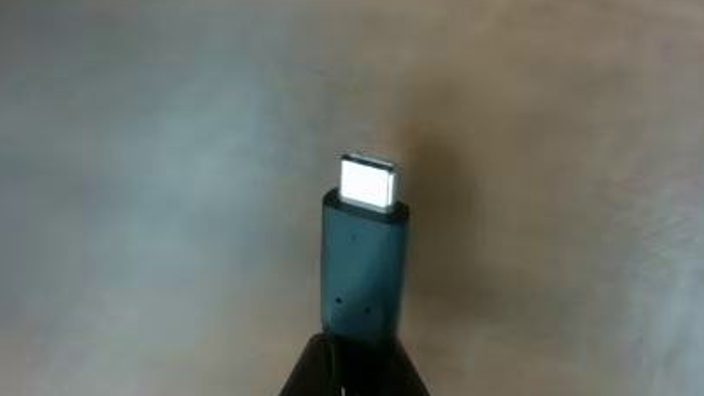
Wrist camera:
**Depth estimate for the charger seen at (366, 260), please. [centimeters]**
~8.0 cm

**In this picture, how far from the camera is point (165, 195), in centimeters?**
~10.5 cm

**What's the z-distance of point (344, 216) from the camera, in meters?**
~0.079 m

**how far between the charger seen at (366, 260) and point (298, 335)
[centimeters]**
~4.4 cm

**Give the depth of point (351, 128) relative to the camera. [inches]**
~3.5 in

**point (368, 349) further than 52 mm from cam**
yes

